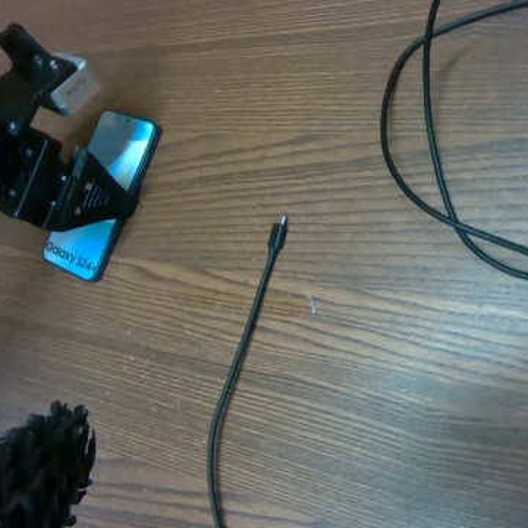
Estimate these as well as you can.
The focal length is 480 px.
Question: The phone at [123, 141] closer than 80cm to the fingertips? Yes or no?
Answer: yes

